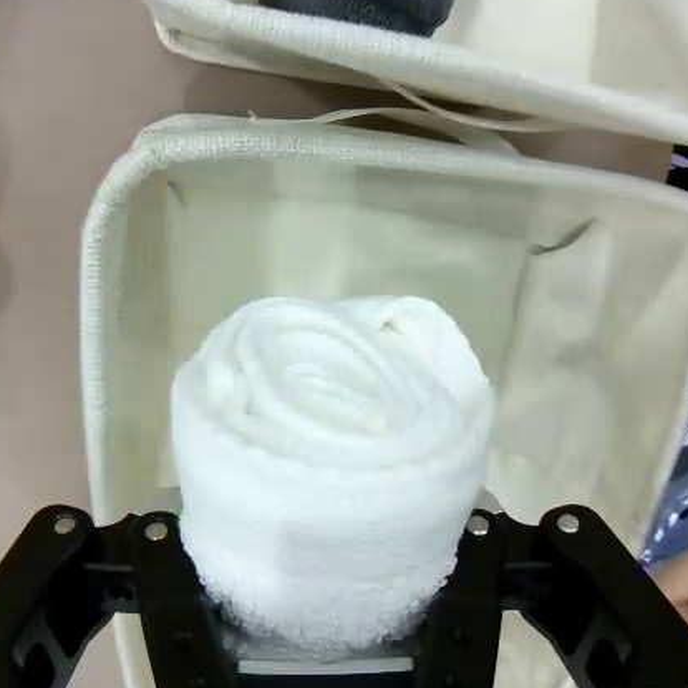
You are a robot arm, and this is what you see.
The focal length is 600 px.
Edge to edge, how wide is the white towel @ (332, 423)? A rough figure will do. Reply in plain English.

Best guess: 50 mm.

